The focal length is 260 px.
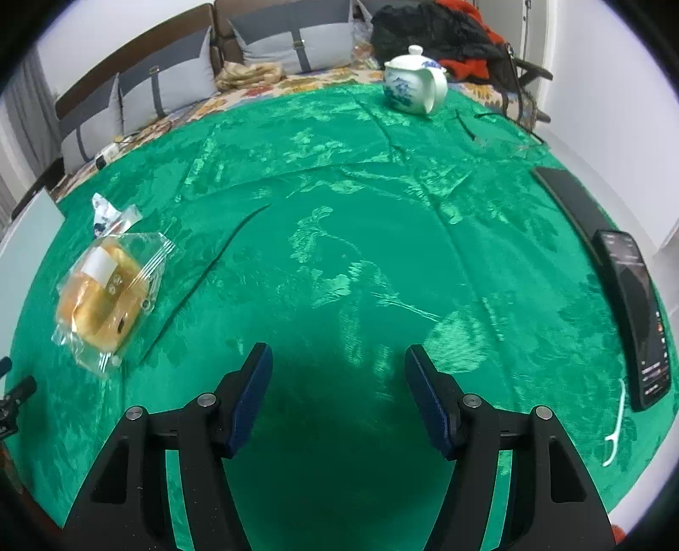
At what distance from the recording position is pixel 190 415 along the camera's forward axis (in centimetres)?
6.4

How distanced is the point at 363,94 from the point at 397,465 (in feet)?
1.65

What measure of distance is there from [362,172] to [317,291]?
5.01 inches

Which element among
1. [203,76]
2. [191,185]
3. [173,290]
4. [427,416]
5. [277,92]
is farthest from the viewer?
[203,76]

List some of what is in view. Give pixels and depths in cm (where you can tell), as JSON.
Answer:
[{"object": "phone", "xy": [638, 313]}, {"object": "white pouch", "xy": [104, 212]}, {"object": "bread loaf", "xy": [104, 294]}, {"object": "blue-and-white teapot", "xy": [413, 82], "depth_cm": 25.8}, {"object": "white floss pick", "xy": [617, 424]}]

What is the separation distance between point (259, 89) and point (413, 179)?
3.106ft

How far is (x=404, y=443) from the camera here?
0.10 metres

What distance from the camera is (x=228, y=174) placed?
0.817 feet

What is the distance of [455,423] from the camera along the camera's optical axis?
0.213 ft

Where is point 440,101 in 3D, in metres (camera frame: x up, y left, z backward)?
(0.232, -0.135, -0.260)

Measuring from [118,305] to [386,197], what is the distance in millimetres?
214

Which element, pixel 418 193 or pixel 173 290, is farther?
pixel 418 193

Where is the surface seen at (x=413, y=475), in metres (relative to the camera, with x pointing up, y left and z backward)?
(-0.090, -0.036, -0.092)

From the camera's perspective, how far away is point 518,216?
176 mm

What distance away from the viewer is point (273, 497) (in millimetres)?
91

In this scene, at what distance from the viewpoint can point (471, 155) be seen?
0.23 metres

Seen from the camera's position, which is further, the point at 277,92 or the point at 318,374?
the point at 277,92

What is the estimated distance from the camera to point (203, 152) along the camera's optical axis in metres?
0.30
